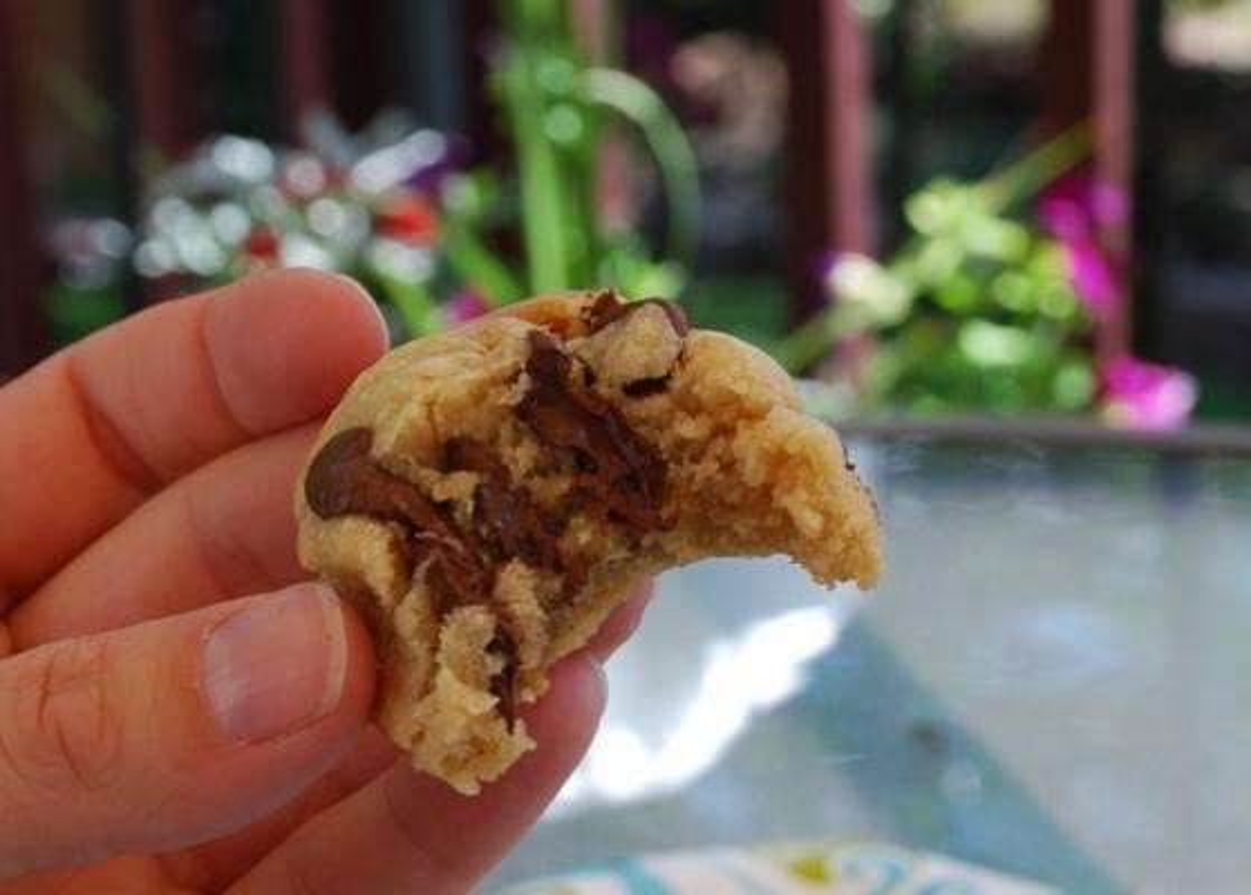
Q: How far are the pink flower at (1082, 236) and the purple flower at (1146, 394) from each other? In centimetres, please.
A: 8.6 centimetres
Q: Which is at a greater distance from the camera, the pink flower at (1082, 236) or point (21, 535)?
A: the pink flower at (1082, 236)
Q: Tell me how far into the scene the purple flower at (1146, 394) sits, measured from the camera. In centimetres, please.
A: 117.3 centimetres
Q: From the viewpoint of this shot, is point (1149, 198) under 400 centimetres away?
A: yes
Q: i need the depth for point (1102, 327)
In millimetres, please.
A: 1229 millimetres
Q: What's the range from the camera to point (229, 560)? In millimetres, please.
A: 595 millimetres
